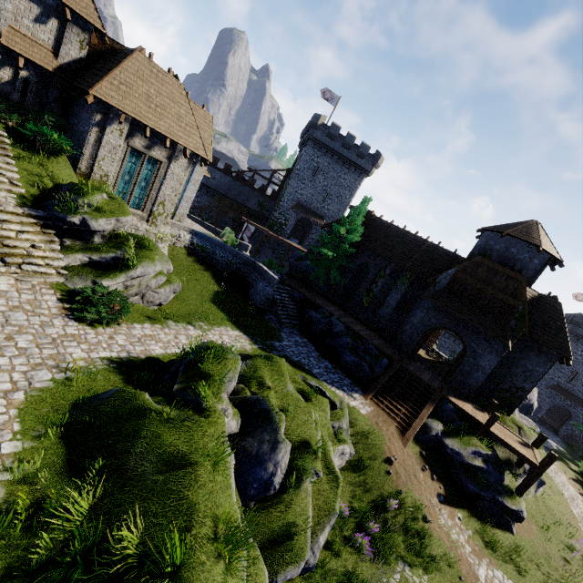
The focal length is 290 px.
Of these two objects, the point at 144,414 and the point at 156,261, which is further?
the point at 156,261

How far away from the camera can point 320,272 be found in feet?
88.2

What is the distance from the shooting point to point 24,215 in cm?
1138

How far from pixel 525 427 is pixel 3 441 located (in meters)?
27.5

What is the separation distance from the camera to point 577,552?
1786 centimetres

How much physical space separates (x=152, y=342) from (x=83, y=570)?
25.4 feet

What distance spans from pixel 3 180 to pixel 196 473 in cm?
1393

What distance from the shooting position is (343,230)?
2742 cm

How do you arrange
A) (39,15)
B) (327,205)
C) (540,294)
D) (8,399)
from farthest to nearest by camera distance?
(327,205) → (540,294) → (39,15) → (8,399)

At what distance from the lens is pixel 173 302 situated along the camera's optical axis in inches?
654

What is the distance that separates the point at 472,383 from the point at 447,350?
39.3 metres

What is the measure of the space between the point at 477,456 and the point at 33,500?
63.7 ft

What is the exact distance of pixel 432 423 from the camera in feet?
56.5

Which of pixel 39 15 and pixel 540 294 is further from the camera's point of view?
pixel 540 294

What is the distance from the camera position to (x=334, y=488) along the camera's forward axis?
34.6ft

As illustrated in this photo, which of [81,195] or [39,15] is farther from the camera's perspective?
[39,15]

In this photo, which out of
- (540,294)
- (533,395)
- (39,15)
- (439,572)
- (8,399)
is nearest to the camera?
(8,399)

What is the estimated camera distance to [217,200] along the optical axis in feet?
145

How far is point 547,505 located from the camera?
69.4ft

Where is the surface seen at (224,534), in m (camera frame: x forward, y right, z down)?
(5.73, -1.32, 4.77)

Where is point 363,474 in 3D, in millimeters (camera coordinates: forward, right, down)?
(13570, 3329, 8503)

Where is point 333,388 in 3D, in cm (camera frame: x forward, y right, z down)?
(1684, 245, 561)

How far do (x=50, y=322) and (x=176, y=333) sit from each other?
15.1 ft
